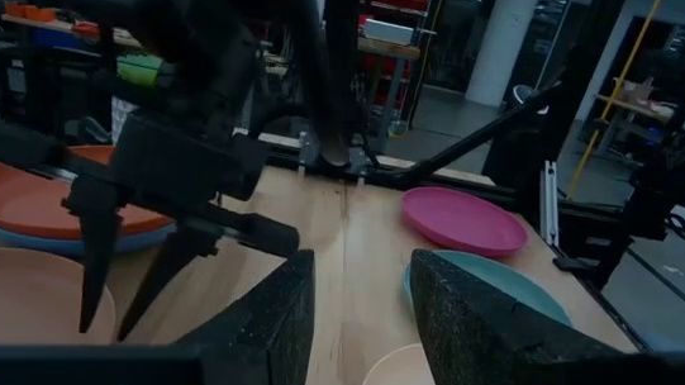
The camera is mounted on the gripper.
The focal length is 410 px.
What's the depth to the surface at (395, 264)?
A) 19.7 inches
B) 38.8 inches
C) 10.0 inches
A
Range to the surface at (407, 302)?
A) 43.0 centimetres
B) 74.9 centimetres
A
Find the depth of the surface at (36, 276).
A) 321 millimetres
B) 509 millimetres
A
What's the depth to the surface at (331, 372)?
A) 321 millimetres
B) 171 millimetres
A
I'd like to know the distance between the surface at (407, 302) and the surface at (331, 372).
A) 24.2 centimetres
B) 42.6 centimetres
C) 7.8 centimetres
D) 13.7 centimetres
D
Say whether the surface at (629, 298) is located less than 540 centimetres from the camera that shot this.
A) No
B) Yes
B
